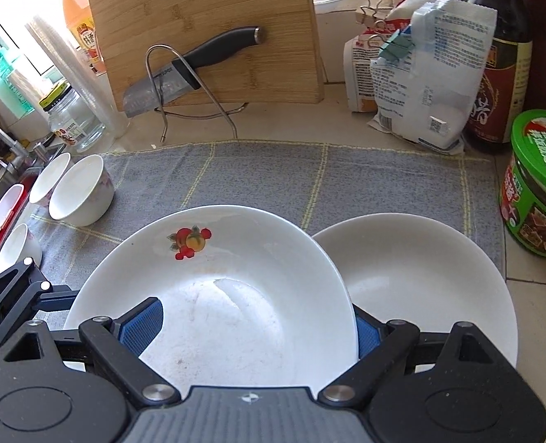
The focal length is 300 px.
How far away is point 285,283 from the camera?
0.489 ft

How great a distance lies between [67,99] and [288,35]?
0.479 metres

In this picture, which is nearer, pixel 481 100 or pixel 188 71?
pixel 481 100

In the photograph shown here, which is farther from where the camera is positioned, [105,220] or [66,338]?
[105,220]

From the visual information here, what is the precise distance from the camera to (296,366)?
0.128 metres

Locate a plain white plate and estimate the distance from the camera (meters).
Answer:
[433,297], 0.202 meters

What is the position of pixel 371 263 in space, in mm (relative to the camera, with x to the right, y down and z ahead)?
(76, 32, 226)

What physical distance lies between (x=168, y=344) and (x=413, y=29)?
29.3cm

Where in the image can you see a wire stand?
[204,88]

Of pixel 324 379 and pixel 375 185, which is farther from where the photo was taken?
pixel 375 185

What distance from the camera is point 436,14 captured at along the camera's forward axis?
0.573 feet

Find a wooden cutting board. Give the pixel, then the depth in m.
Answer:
[203, 13], 0.278 m

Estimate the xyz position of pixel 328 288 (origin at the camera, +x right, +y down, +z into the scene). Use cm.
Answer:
(2.4, 2.8, 12.7)

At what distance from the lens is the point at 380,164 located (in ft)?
0.940

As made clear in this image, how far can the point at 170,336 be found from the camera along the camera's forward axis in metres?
0.153

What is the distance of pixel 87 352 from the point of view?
0.244 feet

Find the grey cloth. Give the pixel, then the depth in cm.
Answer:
(260, 173), 33.1 cm

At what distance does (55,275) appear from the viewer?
1.169 ft

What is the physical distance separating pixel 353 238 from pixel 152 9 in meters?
0.362

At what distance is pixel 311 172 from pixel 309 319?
0.201m

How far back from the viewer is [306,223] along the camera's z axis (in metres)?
0.276

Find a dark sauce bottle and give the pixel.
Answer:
(503,54)
